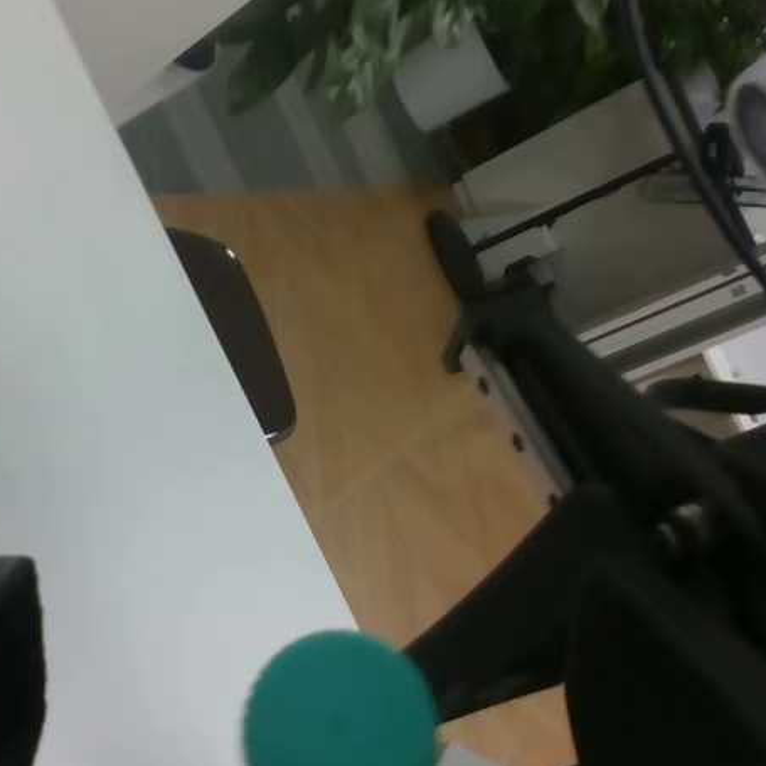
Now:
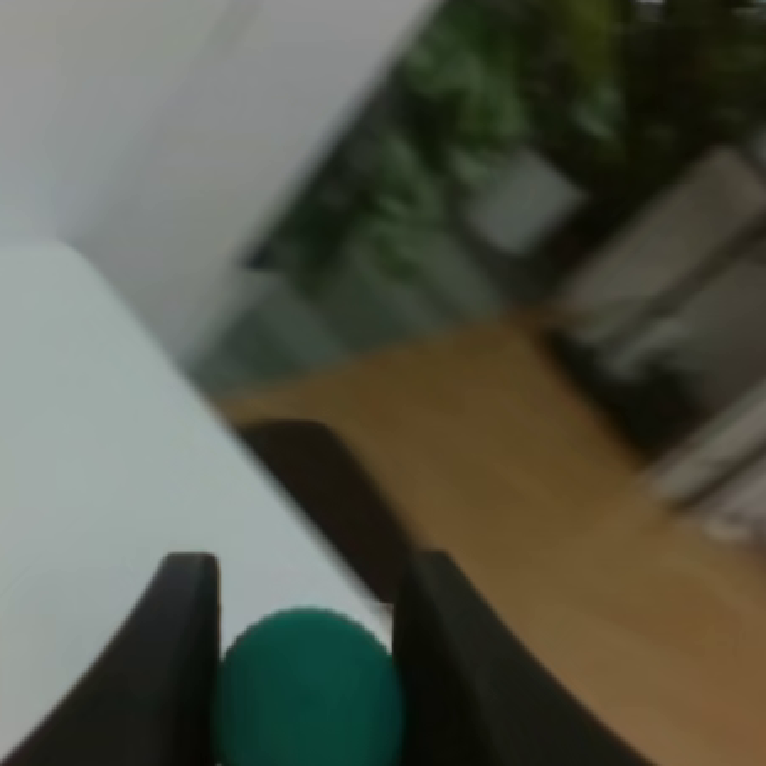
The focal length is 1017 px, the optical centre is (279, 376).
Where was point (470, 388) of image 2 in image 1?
[352, 251]
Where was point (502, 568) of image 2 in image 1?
[341, 431]
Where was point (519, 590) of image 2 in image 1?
[351, 454]
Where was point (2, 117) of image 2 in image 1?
out of view
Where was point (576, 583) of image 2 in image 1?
[403, 459]
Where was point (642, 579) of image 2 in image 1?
[460, 469]
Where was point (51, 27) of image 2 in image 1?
out of view
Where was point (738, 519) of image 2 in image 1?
hidden
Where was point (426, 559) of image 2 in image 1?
on the gripper
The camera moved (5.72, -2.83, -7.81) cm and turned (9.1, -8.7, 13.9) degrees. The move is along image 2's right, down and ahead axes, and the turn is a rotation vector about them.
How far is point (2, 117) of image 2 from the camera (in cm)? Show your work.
Same point in image 1: out of view, so can't triangulate
Depth by eye ≈ 61.0 cm
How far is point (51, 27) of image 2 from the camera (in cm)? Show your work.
Same point in image 1: out of view, so can't triangulate
Depth by eye ≈ 58.5 cm
